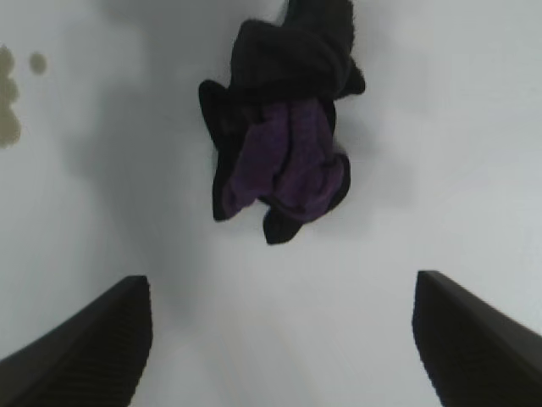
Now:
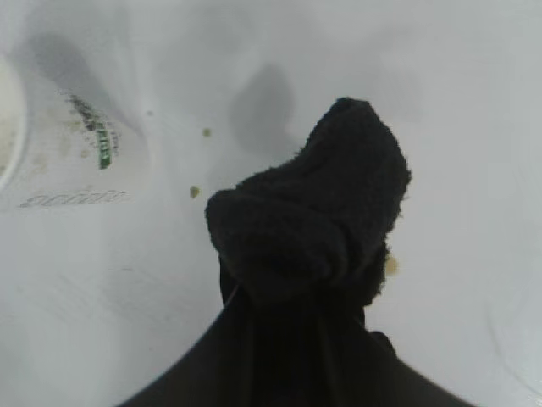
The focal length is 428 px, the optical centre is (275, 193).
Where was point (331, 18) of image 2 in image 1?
out of view
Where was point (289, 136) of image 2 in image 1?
out of view
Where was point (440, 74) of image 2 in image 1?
out of view
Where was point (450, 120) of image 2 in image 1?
out of view
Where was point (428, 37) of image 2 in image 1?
out of view
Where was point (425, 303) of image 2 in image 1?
[74, 79]
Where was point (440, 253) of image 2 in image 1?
[66, 26]
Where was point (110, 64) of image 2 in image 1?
out of view
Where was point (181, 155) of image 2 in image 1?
out of view
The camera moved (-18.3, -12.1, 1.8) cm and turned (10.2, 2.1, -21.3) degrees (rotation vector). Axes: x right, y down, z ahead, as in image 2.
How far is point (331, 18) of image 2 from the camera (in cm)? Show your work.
Match in image 1: out of view, so can't triangulate
Depth ≈ 26.7 cm
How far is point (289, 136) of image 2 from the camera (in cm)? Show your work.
Match in image 1: out of view, so can't triangulate
Depth ≈ 26.7 cm
